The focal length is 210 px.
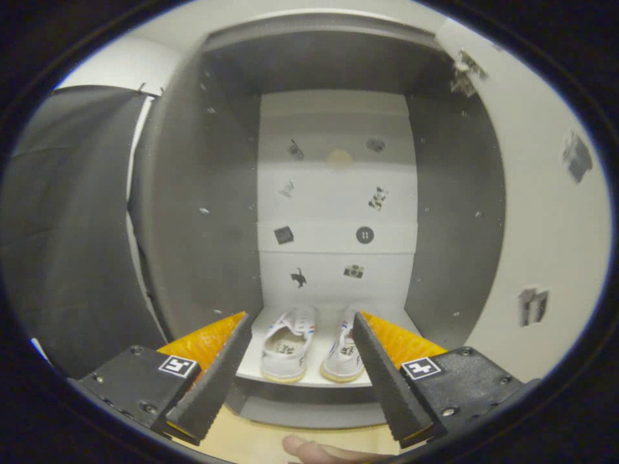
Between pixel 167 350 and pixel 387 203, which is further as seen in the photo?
pixel 387 203

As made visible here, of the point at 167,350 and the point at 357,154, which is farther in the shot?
the point at 357,154

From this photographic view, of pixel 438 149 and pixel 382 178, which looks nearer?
pixel 438 149

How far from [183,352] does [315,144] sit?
517mm

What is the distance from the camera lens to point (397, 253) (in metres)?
0.48

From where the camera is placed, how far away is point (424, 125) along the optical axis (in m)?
0.37

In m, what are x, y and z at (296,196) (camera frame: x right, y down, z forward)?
(-0.031, -0.098, 0.489)

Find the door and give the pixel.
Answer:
(540, 212)

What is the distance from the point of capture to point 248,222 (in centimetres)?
44.7

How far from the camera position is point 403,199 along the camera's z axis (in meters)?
0.47

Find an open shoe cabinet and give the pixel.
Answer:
(204, 193)

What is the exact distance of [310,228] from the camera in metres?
0.49

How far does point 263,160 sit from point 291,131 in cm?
11.3

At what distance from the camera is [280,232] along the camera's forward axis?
0.50m

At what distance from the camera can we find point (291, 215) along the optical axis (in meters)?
0.49

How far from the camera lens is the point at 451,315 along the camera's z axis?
27.5 centimetres

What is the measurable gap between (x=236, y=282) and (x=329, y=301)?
24.5cm

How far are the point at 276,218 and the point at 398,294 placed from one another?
39.0cm

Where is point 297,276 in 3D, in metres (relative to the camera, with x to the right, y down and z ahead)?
(-0.029, 0.126, 0.506)
